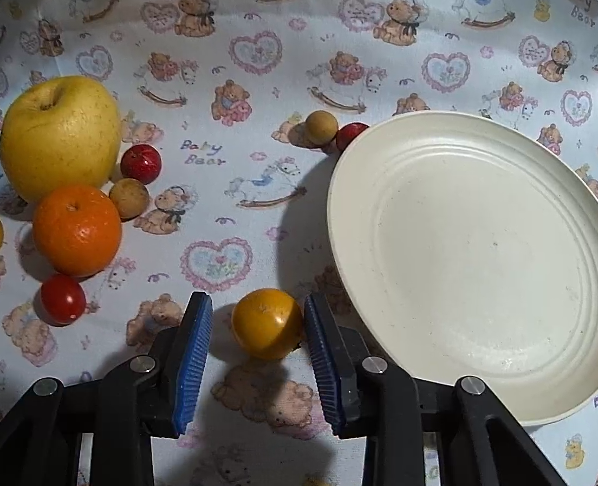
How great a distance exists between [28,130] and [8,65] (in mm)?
164

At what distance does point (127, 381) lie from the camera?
67 mm

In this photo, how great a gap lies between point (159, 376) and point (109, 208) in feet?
0.348

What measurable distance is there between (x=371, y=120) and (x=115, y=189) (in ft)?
0.577

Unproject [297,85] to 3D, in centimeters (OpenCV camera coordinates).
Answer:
(0.1, -10.8, 21.2)

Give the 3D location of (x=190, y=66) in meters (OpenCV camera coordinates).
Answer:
(-0.074, -0.125, 0.203)

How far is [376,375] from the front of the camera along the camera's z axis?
0.075m

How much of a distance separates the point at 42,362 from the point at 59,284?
0.141 ft

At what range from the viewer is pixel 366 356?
8.6 centimetres

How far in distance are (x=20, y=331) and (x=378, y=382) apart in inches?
6.94

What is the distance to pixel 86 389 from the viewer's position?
2.58 inches

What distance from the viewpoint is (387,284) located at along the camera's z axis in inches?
5.87

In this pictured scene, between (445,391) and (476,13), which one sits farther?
(476,13)

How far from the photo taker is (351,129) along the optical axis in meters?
0.200

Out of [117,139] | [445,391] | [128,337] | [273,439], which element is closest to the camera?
[445,391]

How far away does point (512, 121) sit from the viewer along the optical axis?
21.1 cm

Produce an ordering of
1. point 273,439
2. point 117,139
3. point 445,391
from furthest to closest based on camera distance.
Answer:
point 117,139, point 273,439, point 445,391

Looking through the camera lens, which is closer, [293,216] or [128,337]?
[128,337]

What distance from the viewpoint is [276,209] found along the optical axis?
0.184 meters

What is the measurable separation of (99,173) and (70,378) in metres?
0.118

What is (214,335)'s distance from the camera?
140 millimetres

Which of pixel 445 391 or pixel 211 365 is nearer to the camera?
pixel 445 391

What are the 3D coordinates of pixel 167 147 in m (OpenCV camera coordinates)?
(-0.093, -0.068, 0.216)
